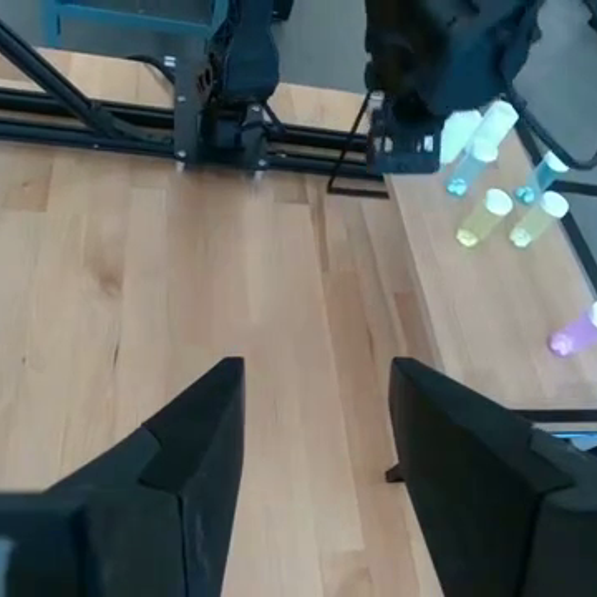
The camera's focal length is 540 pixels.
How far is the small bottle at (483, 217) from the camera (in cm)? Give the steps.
Real size ≈ 6.5 cm
Edges: (460, 243), (505, 194)
Size in the image = sqrt((505 - 460)^2 + (243 - 194)^2) = 67 px
Depth = focal length * real size / size in the image = 540 * 6.5 / 67 = 52.4 cm
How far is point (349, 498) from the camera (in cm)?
52.7
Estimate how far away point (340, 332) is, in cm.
63.0
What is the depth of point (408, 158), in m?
0.411
